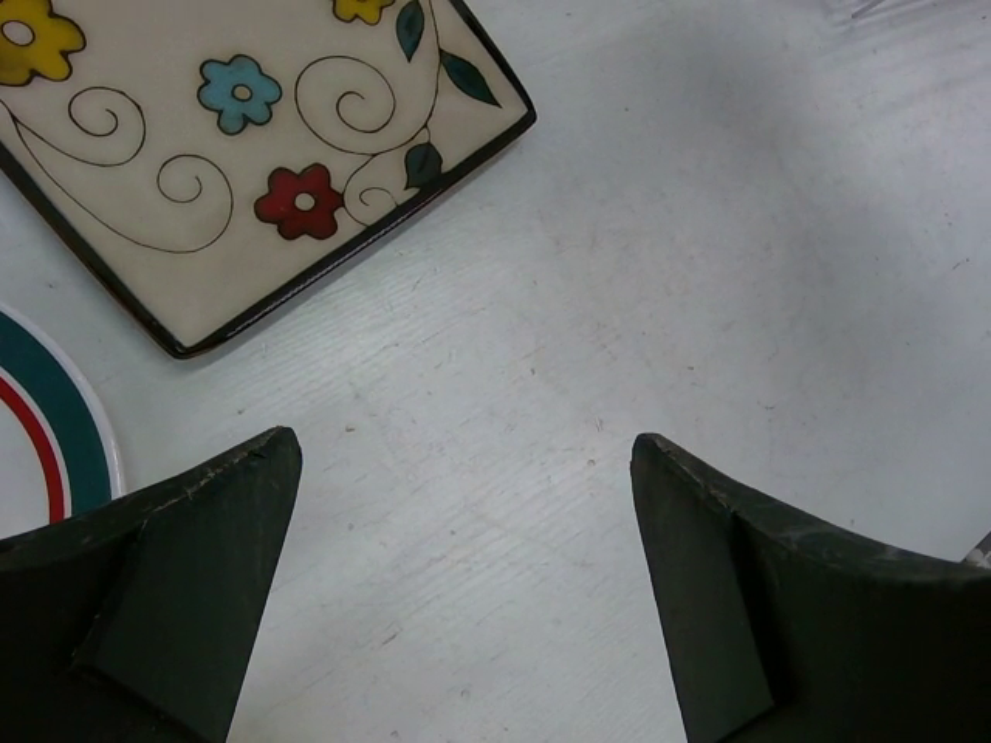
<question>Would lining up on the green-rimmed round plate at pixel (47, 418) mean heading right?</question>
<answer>no</answer>
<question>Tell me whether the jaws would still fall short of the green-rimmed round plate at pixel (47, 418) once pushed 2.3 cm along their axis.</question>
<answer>yes</answer>
